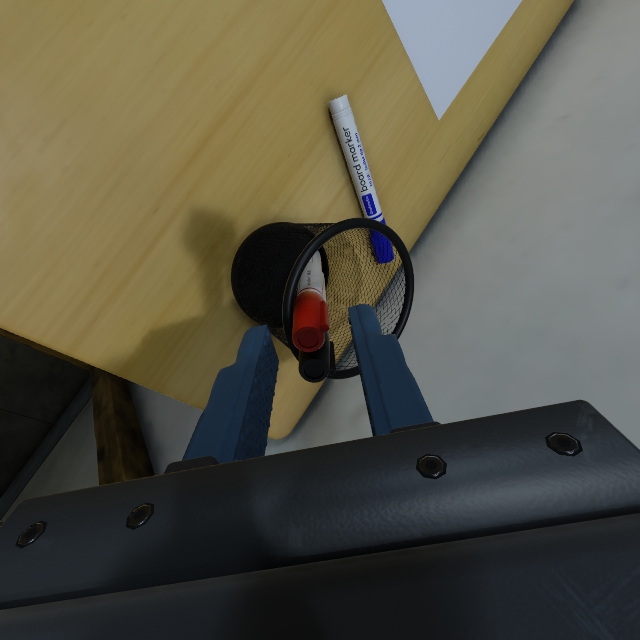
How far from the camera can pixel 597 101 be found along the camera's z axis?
12.12 inches

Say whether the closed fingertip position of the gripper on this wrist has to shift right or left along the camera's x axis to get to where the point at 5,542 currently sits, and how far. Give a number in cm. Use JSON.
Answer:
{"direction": "left", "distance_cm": 5.2}

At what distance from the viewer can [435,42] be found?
11.76 inches

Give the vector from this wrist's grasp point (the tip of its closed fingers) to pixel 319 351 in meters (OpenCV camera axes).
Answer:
(0.003, 0.008, 0.011)

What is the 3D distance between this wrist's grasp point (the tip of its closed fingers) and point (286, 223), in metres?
0.13

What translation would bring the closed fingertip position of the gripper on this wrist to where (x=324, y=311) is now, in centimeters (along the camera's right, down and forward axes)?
(0.6, -1.1, 1.2)

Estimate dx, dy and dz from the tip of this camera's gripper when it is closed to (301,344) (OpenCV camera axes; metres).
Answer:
(-0.005, 0.005, 0.004)

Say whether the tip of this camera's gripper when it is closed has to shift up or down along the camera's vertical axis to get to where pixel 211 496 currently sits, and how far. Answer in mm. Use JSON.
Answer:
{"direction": "down", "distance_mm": 24}

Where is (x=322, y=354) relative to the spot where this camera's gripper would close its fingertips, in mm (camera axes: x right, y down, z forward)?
(5, 10, 10)

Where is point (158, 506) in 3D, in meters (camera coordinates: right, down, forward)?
(-0.028, 0.033, 0.061)

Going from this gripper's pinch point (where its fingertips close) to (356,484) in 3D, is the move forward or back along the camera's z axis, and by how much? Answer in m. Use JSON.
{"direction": "back", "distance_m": 0.097}

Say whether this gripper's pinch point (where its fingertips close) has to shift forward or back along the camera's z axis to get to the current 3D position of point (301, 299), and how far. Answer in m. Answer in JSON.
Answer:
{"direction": "forward", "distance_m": 0.025}

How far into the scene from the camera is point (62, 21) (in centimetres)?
17.1

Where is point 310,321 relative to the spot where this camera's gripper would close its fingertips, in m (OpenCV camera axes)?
(-0.001, -0.006, 0.001)

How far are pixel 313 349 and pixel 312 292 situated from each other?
4.0 centimetres

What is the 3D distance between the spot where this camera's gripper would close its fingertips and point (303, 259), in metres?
0.04

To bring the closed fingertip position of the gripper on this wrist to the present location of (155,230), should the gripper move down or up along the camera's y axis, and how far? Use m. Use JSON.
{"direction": "up", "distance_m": 0.063}

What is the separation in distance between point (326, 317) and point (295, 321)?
1.5cm

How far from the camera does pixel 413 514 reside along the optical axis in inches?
1.95

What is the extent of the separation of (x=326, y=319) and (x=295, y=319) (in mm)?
15
